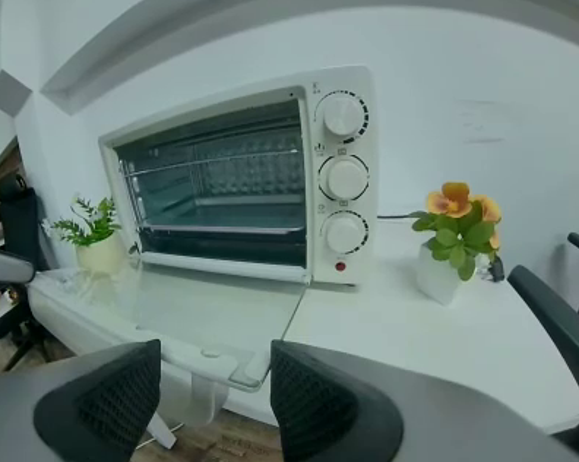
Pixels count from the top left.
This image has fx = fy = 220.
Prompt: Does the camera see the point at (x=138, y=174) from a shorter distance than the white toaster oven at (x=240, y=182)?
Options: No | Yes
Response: Yes

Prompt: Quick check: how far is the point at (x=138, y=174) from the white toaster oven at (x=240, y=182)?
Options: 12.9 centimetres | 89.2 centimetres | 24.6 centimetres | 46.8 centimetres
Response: 24.6 centimetres

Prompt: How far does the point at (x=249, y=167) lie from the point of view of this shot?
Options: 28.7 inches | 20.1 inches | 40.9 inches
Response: 20.1 inches

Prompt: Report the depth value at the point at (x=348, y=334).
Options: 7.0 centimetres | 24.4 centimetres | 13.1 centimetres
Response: 24.4 centimetres

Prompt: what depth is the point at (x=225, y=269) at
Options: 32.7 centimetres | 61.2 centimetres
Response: 32.7 centimetres

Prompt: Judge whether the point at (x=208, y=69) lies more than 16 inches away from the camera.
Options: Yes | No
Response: Yes

